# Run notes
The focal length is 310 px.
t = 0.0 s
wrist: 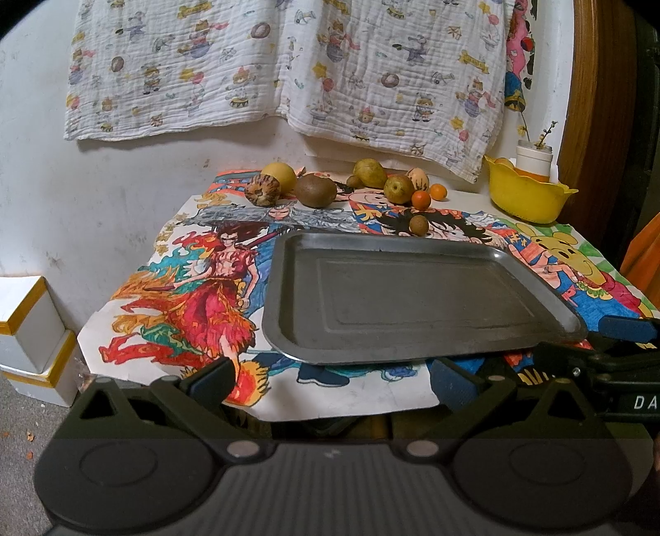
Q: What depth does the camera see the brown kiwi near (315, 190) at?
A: It's 0.433 m away.
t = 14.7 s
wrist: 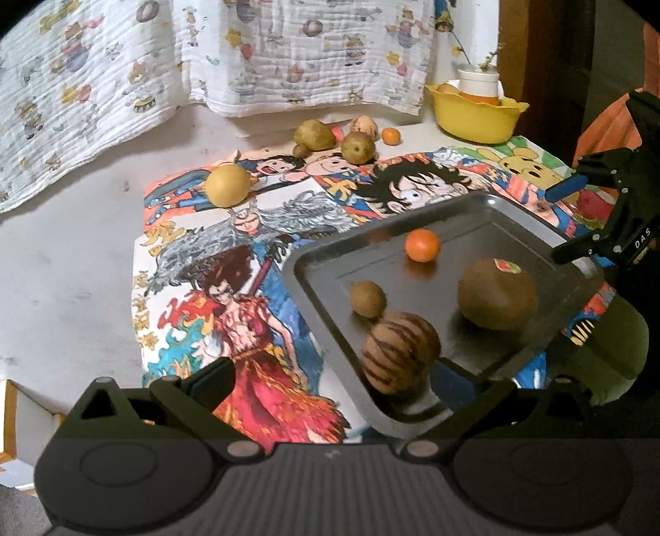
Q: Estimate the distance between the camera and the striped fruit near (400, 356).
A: I'd estimate 0.169 m.
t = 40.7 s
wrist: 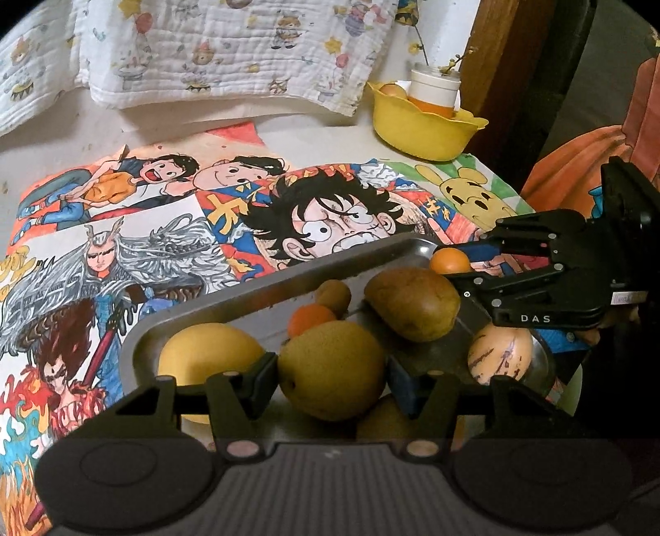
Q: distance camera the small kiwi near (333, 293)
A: Somewhere near 0.217 m.
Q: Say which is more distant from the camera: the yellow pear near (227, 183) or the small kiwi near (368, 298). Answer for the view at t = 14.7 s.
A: My answer is the yellow pear.
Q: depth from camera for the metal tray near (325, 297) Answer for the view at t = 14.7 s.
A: Around 0.258 m.
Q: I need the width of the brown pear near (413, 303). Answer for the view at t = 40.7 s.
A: My estimate is 0.064 m.
